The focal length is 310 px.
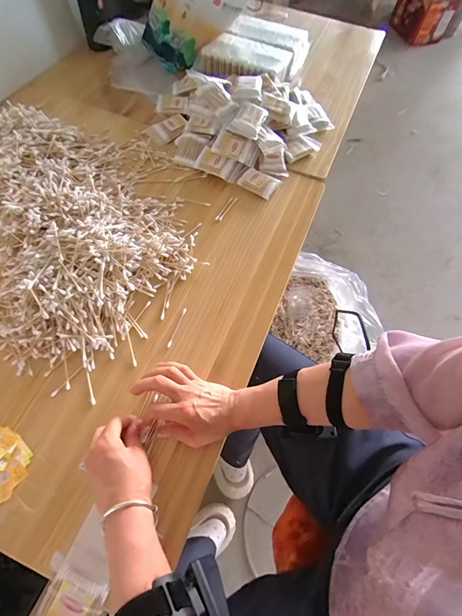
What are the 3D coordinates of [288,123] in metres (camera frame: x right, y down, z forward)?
(0.137, -0.441, 0.750)

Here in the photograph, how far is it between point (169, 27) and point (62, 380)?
88.7 centimetres

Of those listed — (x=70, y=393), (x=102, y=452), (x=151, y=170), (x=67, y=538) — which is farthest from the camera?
(x=151, y=170)

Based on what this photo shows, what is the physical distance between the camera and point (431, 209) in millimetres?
1411

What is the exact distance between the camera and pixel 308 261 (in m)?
1.091

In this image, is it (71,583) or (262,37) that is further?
(262,37)

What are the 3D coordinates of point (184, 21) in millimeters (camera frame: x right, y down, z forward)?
(-115, -711, 776)

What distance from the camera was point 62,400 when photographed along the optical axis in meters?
0.470

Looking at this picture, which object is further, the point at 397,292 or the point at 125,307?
the point at 397,292

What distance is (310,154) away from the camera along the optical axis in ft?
2.492

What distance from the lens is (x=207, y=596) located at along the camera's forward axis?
0.989ft

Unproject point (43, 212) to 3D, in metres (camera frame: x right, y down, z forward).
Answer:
(-0.327, -0.167, 0.548)

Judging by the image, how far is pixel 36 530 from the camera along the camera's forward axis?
0.404 meters

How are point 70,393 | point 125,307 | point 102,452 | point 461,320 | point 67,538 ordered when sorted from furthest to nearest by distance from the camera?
point 461,320, point 125,307, point 70,393, point 67,538, point 102,452

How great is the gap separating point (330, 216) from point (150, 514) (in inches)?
57.21

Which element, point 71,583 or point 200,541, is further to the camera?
point 200,541

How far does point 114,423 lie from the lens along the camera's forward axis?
40.8 centimetres

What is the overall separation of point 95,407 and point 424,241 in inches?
56.96

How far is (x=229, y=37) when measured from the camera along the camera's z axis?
83.4cm

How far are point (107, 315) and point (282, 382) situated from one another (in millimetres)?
308

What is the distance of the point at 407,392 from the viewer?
0.303 meters

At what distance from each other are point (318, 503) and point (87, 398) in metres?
0.368

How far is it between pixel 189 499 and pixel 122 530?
125 mm
